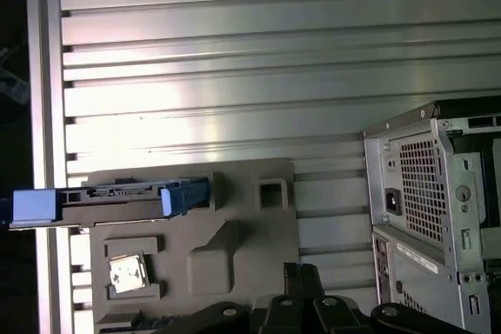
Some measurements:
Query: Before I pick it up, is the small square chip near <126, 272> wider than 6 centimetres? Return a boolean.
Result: False
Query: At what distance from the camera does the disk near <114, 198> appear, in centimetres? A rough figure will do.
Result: 22
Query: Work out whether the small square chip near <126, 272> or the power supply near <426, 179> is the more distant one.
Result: small square chip
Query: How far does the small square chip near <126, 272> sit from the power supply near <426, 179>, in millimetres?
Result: 296
